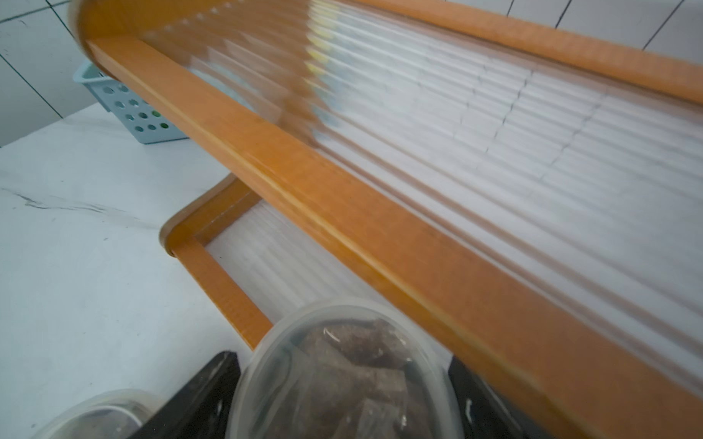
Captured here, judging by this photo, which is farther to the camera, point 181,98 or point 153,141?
point 153,141

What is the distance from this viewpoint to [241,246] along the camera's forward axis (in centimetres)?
24.0

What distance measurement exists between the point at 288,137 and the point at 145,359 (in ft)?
0.696

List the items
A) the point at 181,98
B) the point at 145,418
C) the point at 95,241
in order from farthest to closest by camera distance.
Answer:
the point at 95,241, the point at 145,418, the point at 181,98

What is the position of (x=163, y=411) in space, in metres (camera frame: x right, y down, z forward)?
(-0.049, 0.047, 0.066)

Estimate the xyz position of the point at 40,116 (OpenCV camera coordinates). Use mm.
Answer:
(-466, -144, 372)

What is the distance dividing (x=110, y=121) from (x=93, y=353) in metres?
0.309

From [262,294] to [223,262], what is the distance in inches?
1.97

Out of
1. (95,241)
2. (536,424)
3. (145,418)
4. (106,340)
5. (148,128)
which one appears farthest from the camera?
(148,128)

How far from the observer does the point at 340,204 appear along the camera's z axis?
6.7cm

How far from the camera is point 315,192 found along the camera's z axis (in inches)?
2.68

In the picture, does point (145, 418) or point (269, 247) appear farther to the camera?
point (269, 247)

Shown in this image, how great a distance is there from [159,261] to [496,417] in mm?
271

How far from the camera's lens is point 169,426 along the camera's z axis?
61 mm

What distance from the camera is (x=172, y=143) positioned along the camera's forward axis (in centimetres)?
32.4

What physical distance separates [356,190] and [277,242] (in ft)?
0.618

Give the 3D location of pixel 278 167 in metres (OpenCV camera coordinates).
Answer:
(-0.021, -0.014, 0.072)

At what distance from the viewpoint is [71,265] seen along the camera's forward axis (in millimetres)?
230

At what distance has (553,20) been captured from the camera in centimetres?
28.4

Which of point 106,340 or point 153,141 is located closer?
point 106,340

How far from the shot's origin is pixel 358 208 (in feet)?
0.218

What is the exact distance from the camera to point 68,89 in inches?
15.08

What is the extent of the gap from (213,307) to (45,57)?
1.473ft
